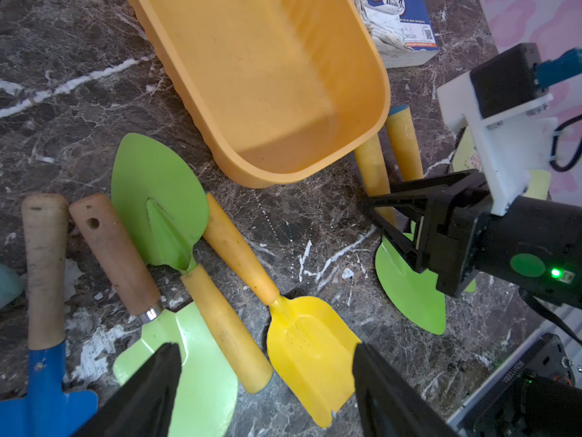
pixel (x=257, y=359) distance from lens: 18.5cm
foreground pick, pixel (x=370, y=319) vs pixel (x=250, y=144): pixel (x=250, y=144)
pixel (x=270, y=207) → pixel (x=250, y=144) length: 5.8cm
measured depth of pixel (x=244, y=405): 19.9cm
